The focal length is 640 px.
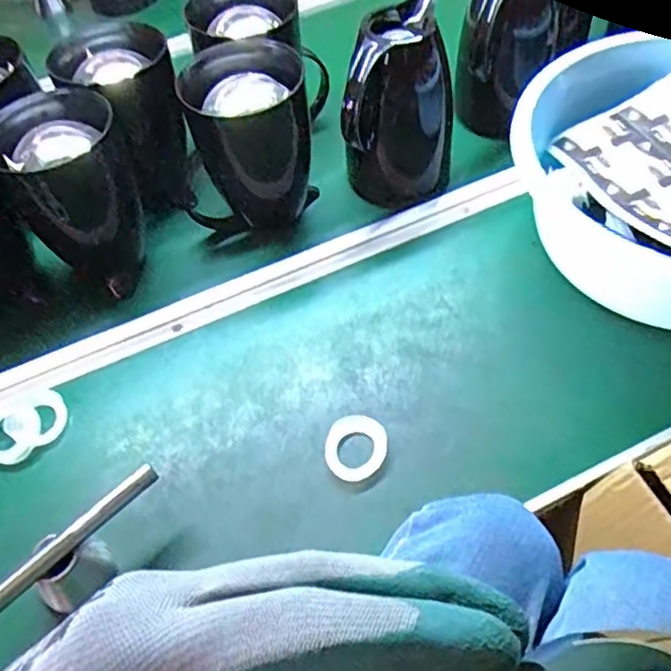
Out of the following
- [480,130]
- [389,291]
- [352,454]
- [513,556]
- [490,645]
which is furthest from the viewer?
[480,130]

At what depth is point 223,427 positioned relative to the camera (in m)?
0.624

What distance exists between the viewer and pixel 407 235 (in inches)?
29.96

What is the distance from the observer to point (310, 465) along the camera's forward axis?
0.601 metres

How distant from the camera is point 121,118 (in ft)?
2.316

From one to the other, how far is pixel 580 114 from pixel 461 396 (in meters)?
0.362

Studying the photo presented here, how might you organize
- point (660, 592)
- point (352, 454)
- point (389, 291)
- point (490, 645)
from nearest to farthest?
point (490, 645) < point (660, 592) < point (352, 454) < point (389, 291)

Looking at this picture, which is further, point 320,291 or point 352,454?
point 320,291

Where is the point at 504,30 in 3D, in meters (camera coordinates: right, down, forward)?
(0.200, -0.361, 0.762)

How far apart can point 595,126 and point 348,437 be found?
1.480 feet

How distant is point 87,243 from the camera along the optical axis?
70.8cm

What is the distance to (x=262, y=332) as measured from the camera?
0.687 m

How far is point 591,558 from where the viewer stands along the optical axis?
1.407 ft

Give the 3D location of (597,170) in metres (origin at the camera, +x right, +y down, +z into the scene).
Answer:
(0.280, -0.177, 0.687)

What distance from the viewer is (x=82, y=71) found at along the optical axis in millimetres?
727

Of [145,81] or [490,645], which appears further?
[145,81]

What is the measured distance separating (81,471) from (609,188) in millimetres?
600

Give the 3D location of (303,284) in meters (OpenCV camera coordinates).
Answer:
(-0.036, -0.058, 0.730)

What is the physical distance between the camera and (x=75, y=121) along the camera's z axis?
65.6 cm

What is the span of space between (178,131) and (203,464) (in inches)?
15.51

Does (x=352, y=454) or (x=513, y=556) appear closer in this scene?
(x=513, y=556)

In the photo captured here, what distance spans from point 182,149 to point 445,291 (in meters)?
0.350

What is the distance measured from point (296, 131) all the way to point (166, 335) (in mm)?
260
